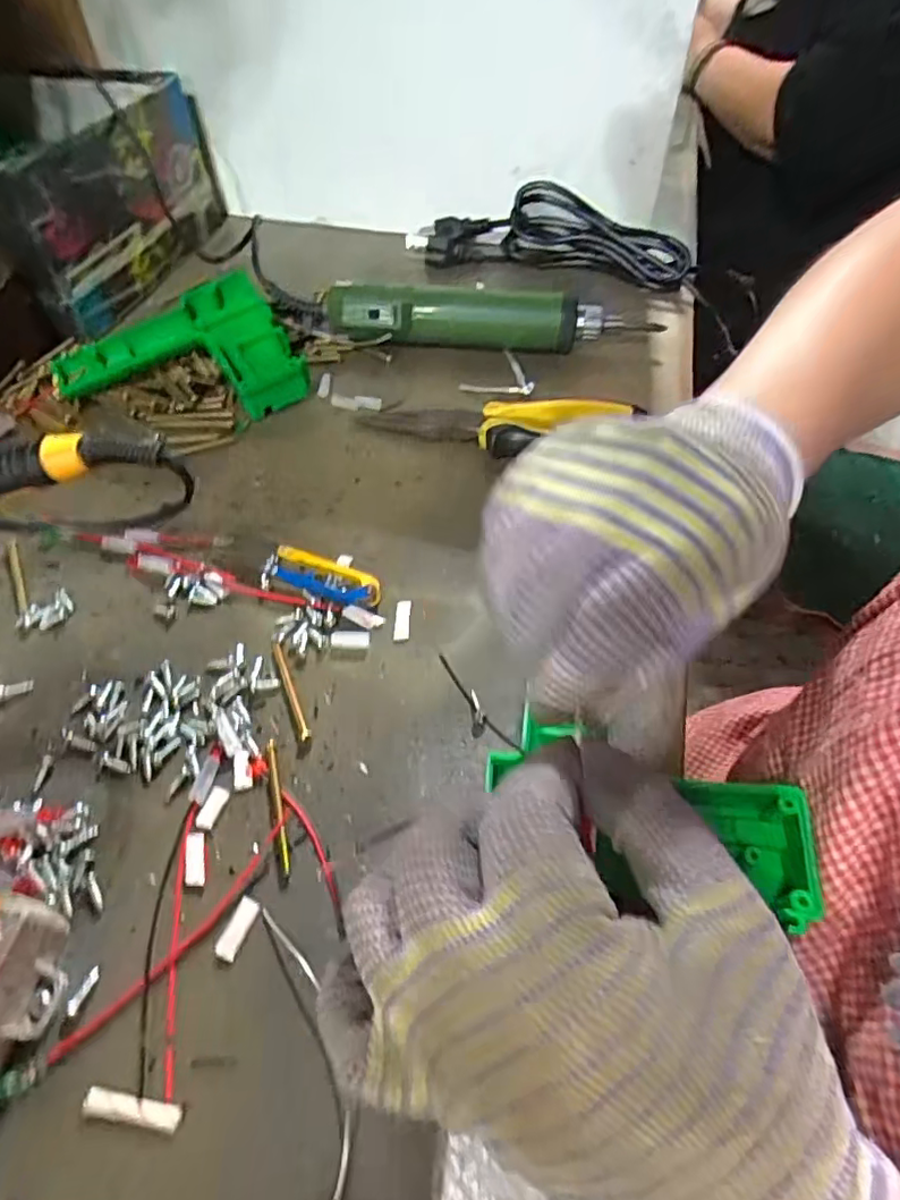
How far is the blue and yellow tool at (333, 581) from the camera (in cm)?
33.6
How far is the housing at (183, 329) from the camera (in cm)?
44.2
